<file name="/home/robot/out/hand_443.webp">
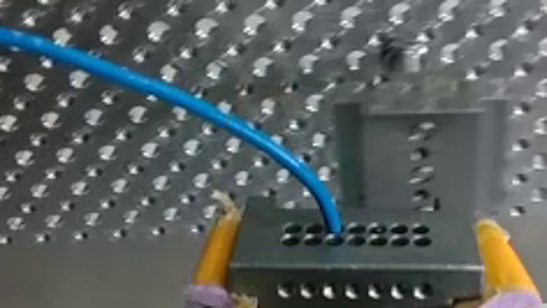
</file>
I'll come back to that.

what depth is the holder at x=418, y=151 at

17.8 centimeters

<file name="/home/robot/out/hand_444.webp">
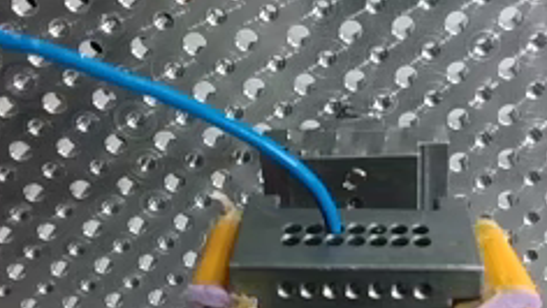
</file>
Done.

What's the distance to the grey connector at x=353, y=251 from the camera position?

13.2 centimeters

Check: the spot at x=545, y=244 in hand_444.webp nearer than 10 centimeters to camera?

no

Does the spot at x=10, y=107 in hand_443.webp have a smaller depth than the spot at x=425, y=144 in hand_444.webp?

no

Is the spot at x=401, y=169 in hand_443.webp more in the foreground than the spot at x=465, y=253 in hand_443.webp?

no

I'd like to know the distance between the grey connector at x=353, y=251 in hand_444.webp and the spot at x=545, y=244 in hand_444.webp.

19.6 centimeters

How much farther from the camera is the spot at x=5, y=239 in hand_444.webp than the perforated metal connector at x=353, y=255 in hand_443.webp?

21.2 centimeters

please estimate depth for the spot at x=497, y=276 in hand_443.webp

11.6 centimeters

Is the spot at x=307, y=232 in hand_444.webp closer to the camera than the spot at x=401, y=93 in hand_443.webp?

yes

